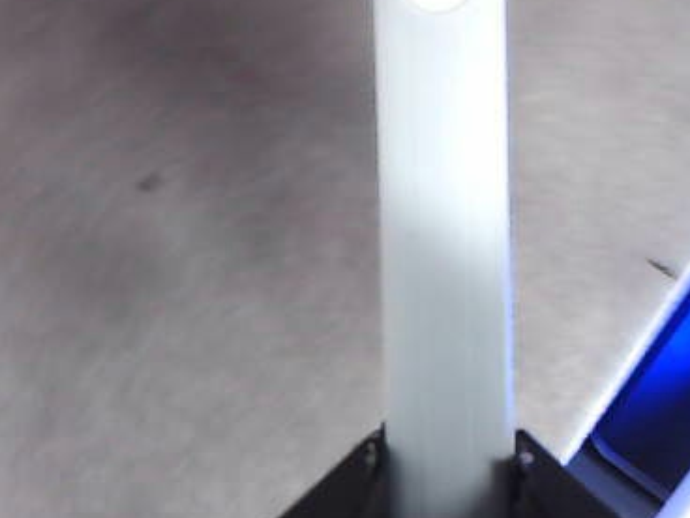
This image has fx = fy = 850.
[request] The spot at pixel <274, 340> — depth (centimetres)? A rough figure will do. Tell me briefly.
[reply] It's about 27 centimetres away.
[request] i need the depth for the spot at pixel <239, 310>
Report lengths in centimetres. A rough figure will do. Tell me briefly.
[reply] 27 centimetres.
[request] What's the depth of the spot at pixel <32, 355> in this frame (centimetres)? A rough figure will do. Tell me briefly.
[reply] Somewhere near 28 centimetres.
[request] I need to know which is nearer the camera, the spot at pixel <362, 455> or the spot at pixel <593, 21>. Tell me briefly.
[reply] The spot at pixel <362, 455>, it seems.
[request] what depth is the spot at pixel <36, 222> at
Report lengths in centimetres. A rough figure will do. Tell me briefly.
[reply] The spot at pixel <36, 222> sits about 28 centimetres away.
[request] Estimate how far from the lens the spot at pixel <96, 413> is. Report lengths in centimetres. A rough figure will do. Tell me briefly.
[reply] Looks like 28 centimetres.
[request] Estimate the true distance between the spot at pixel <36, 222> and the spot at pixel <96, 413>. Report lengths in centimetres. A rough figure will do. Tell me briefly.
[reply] Approximately 6 centimetres.
